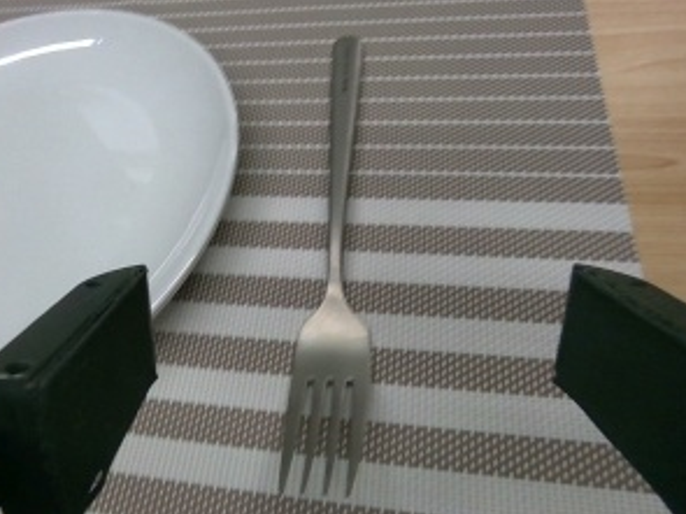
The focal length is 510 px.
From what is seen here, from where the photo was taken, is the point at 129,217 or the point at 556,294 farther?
the point at 129,217

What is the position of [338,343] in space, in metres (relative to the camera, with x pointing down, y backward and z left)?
(0.027, -0.159, 0.002)

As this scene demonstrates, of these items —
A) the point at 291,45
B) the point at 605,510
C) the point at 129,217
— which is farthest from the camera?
the point at 291,45

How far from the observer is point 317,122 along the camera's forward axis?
0.208 m

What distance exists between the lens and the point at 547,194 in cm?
18.0

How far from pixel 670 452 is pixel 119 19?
0.254 metres

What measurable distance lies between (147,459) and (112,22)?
19.3 cm

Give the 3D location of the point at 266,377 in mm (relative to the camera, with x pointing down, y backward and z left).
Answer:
(38, -156, 24)

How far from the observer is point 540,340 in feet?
0.508

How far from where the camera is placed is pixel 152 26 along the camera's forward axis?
221 millimetres

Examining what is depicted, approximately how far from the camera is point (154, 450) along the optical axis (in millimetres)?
148

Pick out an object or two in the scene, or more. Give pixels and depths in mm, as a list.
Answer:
- fork [333,329]: 161 mm

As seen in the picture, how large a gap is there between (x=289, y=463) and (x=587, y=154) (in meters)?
0.147

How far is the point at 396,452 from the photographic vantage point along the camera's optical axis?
0.468 ft

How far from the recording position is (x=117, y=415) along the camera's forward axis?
78 mm

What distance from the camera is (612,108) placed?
19.7cm

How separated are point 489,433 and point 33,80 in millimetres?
244

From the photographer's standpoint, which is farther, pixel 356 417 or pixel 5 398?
pixel 356 417
